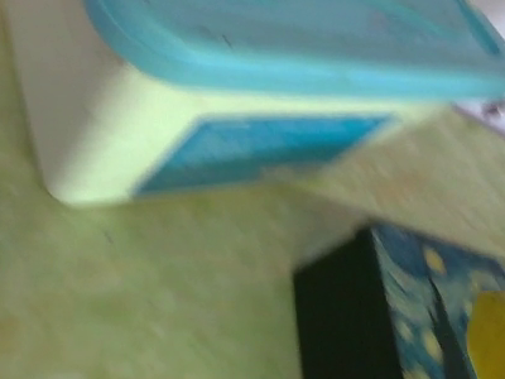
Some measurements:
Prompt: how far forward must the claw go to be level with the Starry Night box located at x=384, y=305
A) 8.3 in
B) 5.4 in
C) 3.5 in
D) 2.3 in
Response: B

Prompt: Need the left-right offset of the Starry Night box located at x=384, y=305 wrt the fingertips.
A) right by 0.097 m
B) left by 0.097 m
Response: A

